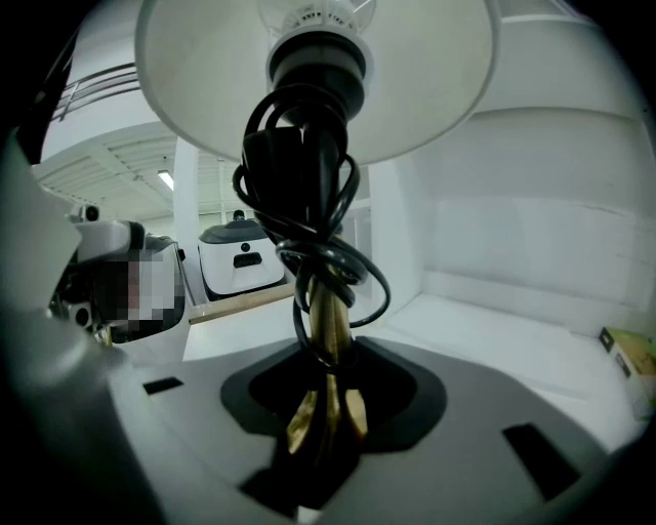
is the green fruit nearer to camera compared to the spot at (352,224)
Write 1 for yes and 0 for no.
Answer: Not found
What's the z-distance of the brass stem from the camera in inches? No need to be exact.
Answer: About 4 inches
